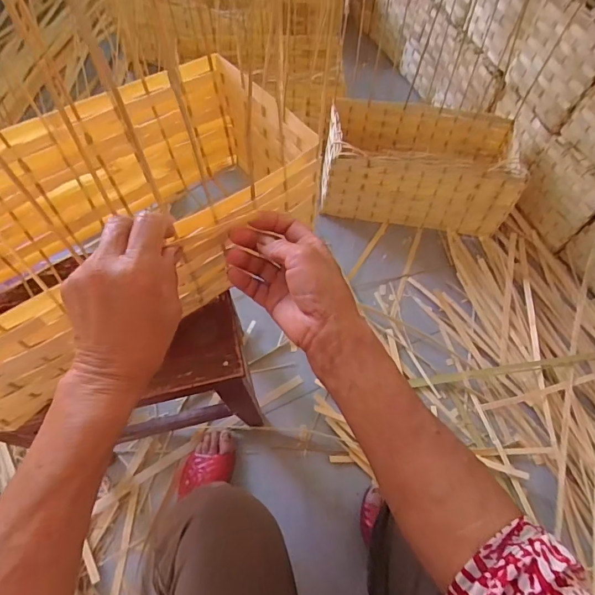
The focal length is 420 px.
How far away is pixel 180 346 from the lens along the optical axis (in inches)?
20.24

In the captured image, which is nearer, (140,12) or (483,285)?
(483,285)

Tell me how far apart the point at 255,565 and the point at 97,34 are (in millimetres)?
1465

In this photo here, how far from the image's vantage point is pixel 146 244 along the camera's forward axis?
297mm

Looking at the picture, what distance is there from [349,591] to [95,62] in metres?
1.531

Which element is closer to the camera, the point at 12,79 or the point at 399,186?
the point at 399,186

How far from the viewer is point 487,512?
0.277m

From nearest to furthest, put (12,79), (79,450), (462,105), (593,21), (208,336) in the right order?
(79,450) < (208,336) < (593,21) < (462,105) < (12,79)

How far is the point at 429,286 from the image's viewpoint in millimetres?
965

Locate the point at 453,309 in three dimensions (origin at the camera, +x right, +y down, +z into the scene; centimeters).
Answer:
(35.2, 2.7, 95.2)

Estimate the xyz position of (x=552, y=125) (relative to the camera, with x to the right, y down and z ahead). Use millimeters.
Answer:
(575, -387, 948)

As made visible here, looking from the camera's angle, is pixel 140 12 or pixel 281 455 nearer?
pixel 281 455

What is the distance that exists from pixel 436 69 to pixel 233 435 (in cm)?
111.7

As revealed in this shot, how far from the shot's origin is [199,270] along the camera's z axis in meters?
0.436

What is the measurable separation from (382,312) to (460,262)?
8.94 inches

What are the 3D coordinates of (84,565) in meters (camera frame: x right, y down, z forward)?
(-0.360, 0.454, 0.714)

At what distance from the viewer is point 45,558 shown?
9.73 inches

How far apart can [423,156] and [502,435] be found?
0.595 metres

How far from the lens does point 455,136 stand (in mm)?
1044

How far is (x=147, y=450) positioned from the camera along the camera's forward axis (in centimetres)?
80.9

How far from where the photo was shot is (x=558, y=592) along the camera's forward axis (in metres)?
0.252

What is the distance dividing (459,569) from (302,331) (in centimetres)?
19.3

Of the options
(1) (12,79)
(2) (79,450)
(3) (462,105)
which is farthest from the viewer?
(1) (12,79)
